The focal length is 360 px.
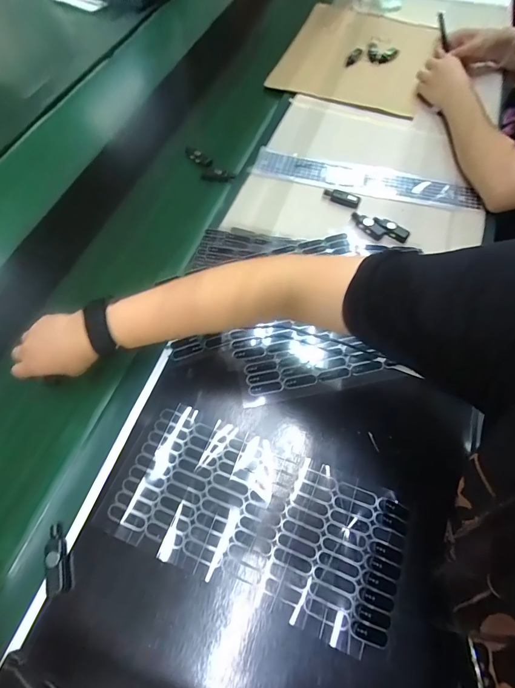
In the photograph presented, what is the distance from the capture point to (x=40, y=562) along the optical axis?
0.333m

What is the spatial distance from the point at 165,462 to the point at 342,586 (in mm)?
207

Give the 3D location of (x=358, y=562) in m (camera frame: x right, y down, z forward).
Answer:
(0.095, 0.206, 0.339)

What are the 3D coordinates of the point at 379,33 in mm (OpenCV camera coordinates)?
(273, -694, 802)

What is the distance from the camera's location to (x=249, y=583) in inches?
13.13

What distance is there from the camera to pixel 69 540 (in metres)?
0.344

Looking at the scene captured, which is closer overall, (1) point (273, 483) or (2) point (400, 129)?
(1) point (273, 483)

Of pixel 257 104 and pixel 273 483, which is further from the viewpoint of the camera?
pixel 257 104

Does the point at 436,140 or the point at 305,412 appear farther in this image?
the point at 436,140

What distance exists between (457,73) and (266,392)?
68.6cm

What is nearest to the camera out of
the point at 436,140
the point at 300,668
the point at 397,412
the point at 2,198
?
the point at 300,668

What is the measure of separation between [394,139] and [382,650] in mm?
756

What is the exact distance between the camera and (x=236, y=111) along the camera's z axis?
84.9 cm

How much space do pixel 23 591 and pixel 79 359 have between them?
0.210 meters

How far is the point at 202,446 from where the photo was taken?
1.276ft

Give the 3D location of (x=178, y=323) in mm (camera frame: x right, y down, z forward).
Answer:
(-74, -19, 333)

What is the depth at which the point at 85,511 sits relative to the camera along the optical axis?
35.9cm

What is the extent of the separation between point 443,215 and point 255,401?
1.364 feet

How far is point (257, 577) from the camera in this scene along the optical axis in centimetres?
33.6

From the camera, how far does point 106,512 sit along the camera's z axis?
357 mm

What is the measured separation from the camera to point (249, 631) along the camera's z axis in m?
0.317

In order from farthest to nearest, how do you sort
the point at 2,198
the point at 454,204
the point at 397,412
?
the point at 2,198, the point at 454,204, the point at 397,412

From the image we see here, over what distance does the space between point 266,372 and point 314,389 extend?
0.197 feet
